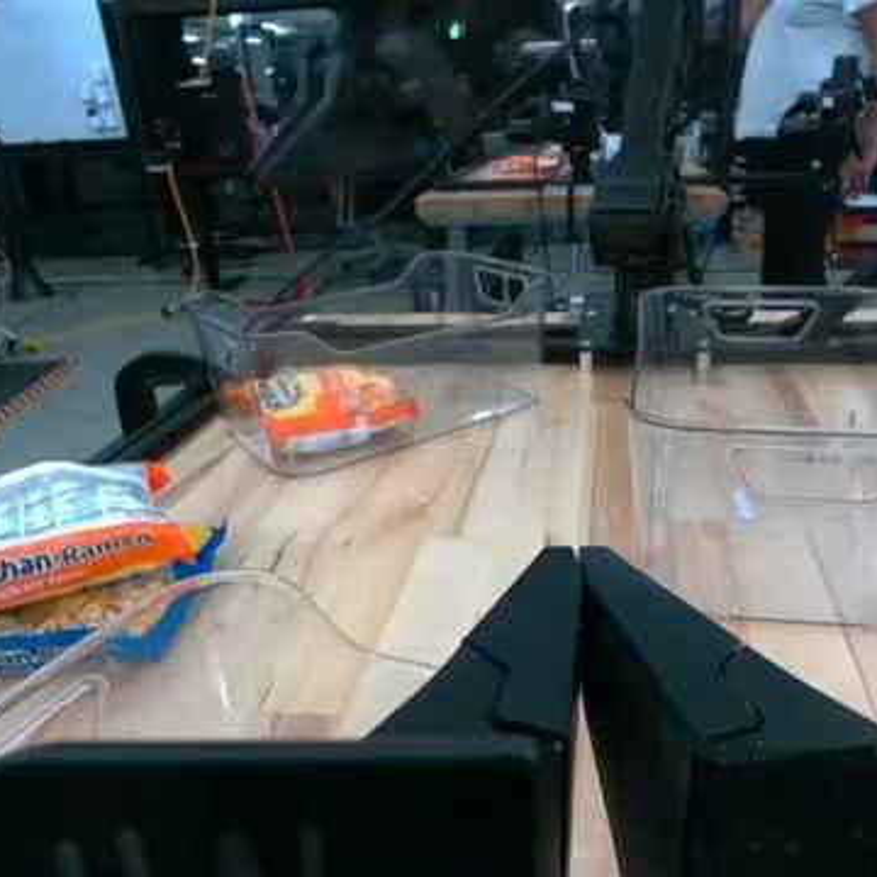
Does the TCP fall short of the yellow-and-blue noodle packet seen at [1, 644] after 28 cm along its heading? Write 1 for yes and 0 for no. 0
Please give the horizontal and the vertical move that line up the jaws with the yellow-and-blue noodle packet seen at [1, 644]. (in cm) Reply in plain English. Aiming the tool tip at the yellow-and-blue noodle packet seen at [1, 644] without moving forward requires 24.3 cm left and 15.5 cm down.
